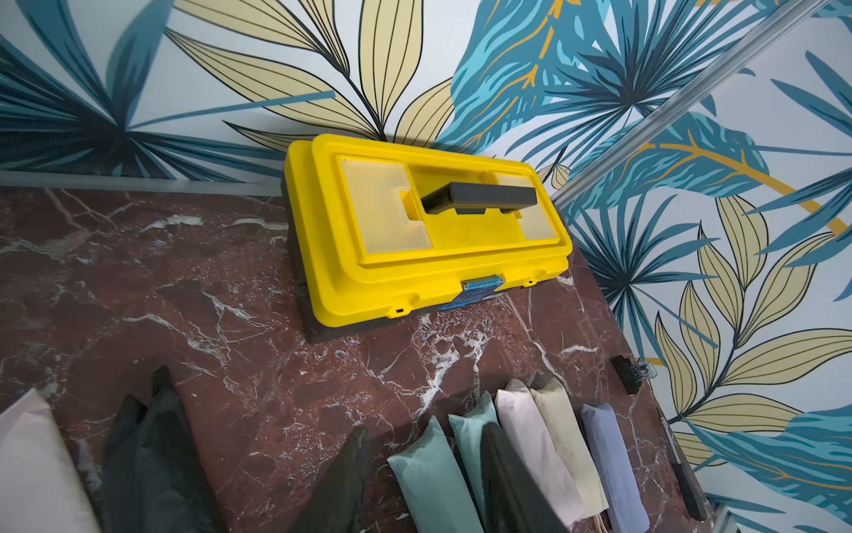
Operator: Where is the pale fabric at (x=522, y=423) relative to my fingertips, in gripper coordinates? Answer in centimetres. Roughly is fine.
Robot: Go 14 cm right, 29 cm down and 22 cm forward.
